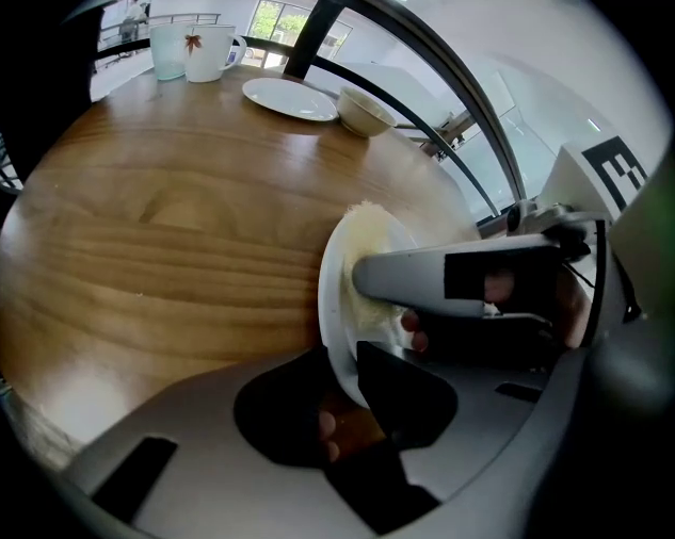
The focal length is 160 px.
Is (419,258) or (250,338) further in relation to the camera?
(250,338)

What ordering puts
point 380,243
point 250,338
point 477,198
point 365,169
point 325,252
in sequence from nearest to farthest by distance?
point 250,338 < point 325,252 < point 380,243 < point 365,169 < point 477,198

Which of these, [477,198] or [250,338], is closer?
[250,338]

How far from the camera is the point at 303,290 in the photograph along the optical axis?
113 millimetres

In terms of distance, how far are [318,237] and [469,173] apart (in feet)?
2.788

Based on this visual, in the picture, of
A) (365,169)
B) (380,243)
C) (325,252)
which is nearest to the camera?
(325,252)

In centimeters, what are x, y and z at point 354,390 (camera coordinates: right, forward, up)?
(1.2, 10.1, -8.9)

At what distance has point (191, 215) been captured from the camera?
0.086m

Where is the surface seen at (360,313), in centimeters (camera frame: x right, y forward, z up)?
(1.7, 11.6, -3.3)

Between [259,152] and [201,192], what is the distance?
2.72 inches

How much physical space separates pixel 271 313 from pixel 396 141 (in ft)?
1.401

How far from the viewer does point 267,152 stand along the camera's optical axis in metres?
0.129

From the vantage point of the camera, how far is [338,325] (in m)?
0.109

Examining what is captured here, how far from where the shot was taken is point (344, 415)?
3.83 inches

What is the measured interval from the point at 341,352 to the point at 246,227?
11.1 centimetres

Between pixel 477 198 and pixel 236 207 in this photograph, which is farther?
pixel 477 198

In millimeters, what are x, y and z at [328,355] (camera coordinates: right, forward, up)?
(-6, 99, -57)

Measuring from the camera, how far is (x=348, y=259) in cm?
12.3

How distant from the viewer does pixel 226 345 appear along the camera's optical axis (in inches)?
3.15

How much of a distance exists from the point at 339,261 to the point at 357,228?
0.127ft

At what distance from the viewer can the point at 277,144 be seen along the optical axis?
0.138 metres

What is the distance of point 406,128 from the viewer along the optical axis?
136.0 cm

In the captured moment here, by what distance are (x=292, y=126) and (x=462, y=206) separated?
522mm
